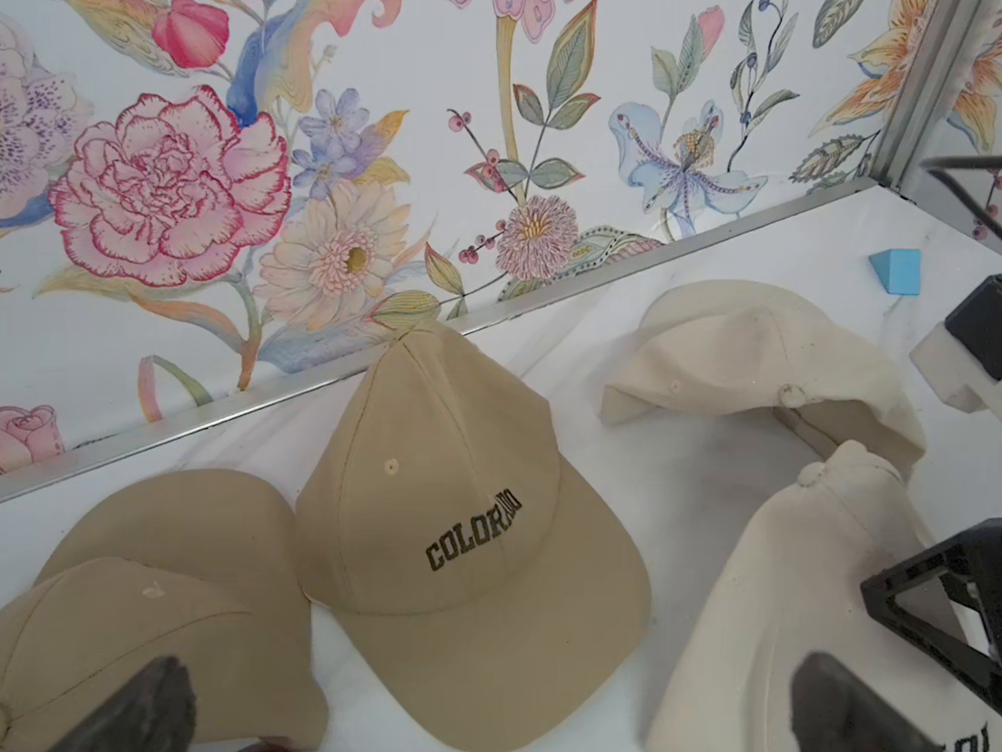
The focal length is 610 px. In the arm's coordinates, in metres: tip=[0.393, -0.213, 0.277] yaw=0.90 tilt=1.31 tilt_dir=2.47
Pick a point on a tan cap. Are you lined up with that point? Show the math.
Tan cap: at (470, 561)
Spot straight below the gripper: below the picture
Error right in the picture ≈ -0.017 m
Error up in the picture ≈ 0.146 m
Picture right, in the arm's axes = (cos(yaw), sin(yaw)) = (cos(0.90), sin(0.90)) = (0.622, 0.783)
Picture up, in the arm's axes = (-sin(yaw), cos(yaw)) = (-0.783, 0.622)
Move = error right × picture right + error up × picture up = -0.017 × (0.622, 0.783) + 0.146 × (-0.783, 0.622) = (-0.125, 0.078) m
Goal = tip + move = (0.393, -0.213) + (-0.125, 0.078) = (0.268, -0.135) m
Distance to move = √((-0.125)² + 0.078²) = 0.147 m
Lined up (within 0.02 m)? 0.147 ≥ 0.02, so no
